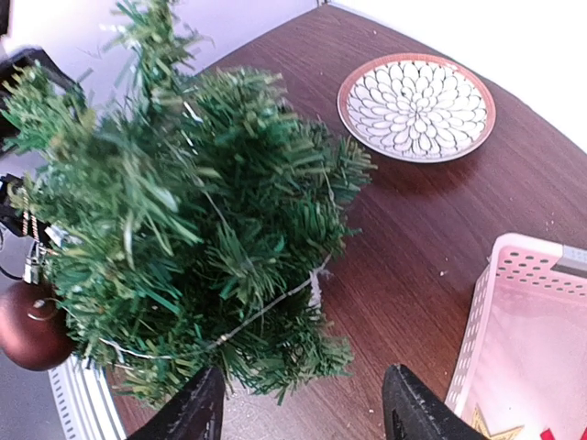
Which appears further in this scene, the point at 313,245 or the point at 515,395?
the point at 515,395

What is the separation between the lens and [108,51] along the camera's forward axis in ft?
1.581

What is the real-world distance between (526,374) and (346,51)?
0.540 m

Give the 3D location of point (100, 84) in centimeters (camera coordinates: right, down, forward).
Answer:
(-41.1, -27.7, 51.7)

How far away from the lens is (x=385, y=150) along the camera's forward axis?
339 millimetres

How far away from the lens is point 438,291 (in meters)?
0.281

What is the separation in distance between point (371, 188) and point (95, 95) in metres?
0.582

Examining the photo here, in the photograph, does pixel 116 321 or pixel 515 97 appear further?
pixel 515 97

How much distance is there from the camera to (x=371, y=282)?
0.997 feet

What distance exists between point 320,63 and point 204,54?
285 mm

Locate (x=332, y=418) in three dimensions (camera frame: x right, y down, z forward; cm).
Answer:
(3.2, 18.8, 25.0)

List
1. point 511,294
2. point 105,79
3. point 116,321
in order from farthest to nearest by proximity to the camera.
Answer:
point 105,79, point 511,294, point 116,321

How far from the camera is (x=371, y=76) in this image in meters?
0.409

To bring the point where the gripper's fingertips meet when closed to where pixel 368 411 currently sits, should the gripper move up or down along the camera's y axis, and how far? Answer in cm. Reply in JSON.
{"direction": "down", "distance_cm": 12.4}

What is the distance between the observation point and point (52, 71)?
0.184 meters

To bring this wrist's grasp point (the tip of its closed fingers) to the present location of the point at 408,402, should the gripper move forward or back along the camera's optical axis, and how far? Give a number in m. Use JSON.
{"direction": "back", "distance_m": 0.019}

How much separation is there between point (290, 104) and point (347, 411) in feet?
1.361

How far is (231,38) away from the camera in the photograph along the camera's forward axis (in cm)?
61.1

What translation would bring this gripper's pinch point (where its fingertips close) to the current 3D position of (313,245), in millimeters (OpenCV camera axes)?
(5, -42, 51)

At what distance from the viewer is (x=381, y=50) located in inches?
18.71

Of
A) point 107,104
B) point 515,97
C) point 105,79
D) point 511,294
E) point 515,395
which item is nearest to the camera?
point 515,395

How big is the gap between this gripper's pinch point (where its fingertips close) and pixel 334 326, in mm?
208

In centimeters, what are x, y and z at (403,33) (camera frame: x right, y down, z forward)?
(21.1, -37.1, 52.7)

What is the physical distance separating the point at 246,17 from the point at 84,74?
0.370 m

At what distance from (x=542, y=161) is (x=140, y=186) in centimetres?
43.0

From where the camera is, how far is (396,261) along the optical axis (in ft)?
1.006

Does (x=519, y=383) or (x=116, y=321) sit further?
(x=519, y=383)
